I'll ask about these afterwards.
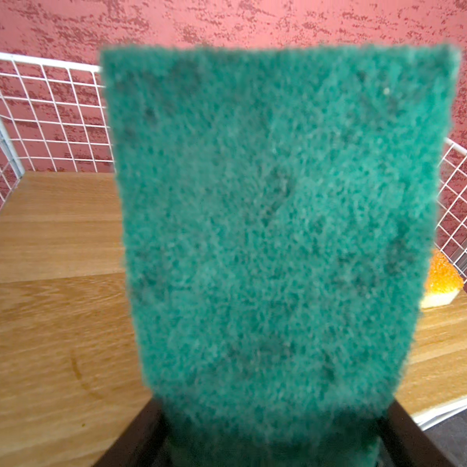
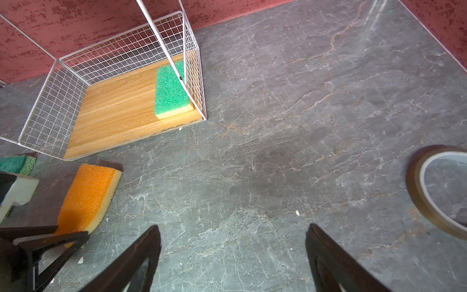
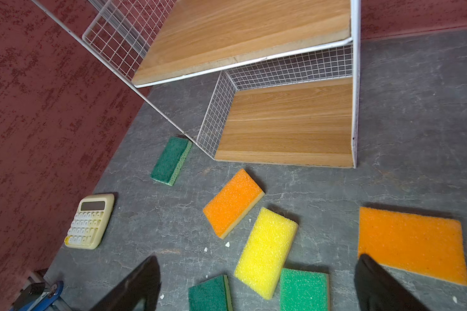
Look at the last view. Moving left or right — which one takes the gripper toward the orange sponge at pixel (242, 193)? left
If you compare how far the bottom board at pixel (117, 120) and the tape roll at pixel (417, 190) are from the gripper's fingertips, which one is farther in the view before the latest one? bottom board
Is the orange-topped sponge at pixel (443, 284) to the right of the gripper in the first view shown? Yes
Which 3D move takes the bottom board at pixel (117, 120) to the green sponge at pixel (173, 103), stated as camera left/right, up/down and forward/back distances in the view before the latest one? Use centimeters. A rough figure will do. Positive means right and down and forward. (13, -2, -4)
